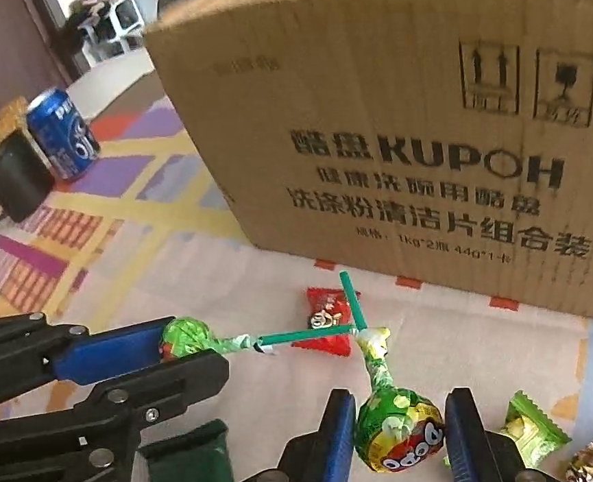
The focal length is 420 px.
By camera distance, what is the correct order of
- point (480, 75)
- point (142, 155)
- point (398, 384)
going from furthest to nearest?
1. point (142, 155)
2. point (398, 384)
3. point (480, 75)

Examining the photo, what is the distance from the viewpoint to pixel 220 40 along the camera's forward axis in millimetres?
143

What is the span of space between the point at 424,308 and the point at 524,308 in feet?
0.16

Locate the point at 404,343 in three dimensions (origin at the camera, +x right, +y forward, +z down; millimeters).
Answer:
(50, 190, 48)

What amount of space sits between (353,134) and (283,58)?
3.8cm

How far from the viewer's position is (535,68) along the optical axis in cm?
9.2

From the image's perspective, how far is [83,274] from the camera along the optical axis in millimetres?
329

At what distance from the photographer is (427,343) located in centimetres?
18.6

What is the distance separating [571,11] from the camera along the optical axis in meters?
0.07

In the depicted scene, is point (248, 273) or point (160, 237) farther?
point (160, 237)

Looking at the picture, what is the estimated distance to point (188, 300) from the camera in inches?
10.25

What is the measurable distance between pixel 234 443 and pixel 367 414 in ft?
0.35

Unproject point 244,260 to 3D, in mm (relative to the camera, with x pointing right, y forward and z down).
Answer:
(-33, 265, 12)

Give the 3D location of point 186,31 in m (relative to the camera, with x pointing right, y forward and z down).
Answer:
(-0.046, 0.147, -0.081)

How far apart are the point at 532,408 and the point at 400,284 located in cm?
9.4

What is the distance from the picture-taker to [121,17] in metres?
1.82

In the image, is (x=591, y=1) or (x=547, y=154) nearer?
(x=591, y=1)

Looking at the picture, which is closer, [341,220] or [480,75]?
[480,75]

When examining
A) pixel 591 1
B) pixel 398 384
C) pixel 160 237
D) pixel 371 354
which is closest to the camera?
pixel 591 1

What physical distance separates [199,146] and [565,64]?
6.50 inches

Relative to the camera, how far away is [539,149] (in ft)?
0.36

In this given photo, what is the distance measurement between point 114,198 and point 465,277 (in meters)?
0.34

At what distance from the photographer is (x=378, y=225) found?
18.5 centimetres
